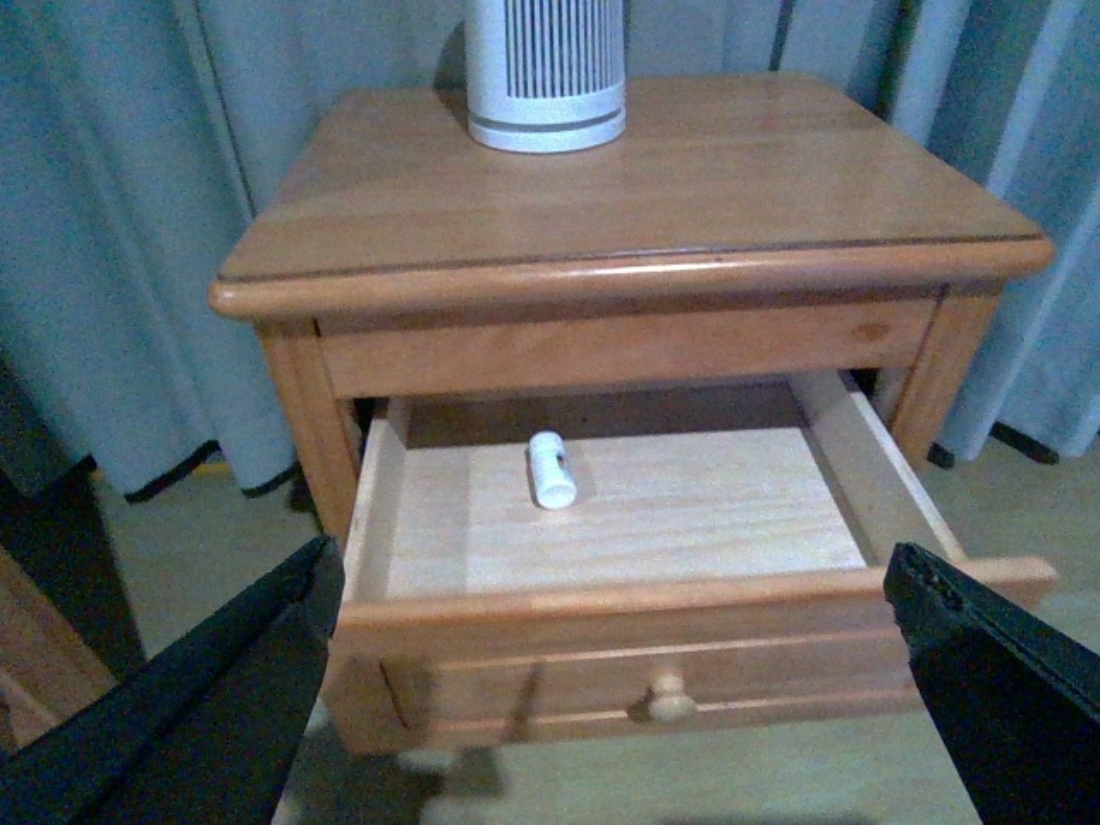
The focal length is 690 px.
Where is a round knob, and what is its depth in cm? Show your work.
Location: (671, 703)
Endpoints: (656, 677), (677, 719)
Size in pixels = sqrt((677 - 656)^2 + (719 - 677)^2) = 47 px
Actual size ≈ 2.4 cm
Distance from the camera = focal length * actual size / size in pixels = 690 * 2.4 / 47 = 35.2 cm
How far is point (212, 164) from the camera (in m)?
0.688
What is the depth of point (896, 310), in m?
0.429
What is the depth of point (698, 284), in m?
0.392
